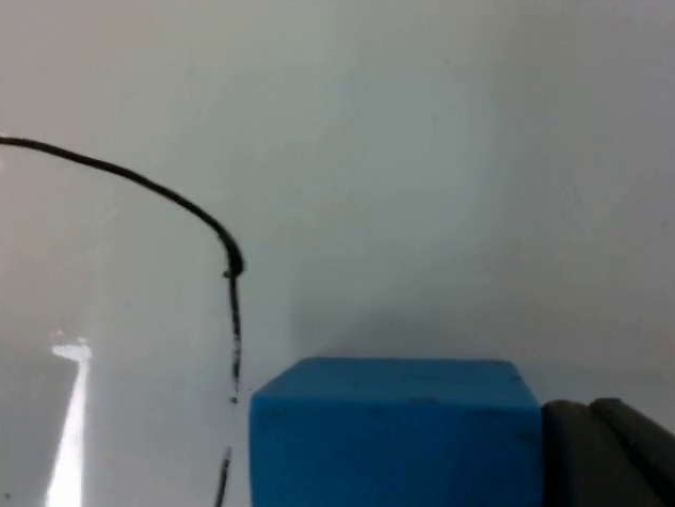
How far is the blue cube near (396, 433) from where the picture was taken? (Unit: inches) A rough figure will do. Number only. Answer: 4
How far is the spot at (374, 135) from where the picture was taken? (Unit: inches) A rough figure will do. Number only. Answer: 6
How far is the spot at (14, 88) from where the picture was taken? (Unit: inches) A rough figure will do. Number only. Answer: 7
How far is the spot at (463, 313) from where the picture was taken? (Unit: inches) A rough figure will do. Number only. Answer: 6
How far is the spot at (67, 57) from where the picture was taken? (Unit: inches) A rough figure will do. Number only. Answer: 7
How far is the spot at (587, 428) from where the picture was taken? (Unit: inches) A rough figure will do. Number only. Answer: 4
the depth at the spot at (129, 119)? (Unit: inches) A rough figure will do. Number only. Answer: 7
For this image, determine the depth of the spot at (95, 194). (Unit: inches) A rough figure will do. Number only. Answer: 7
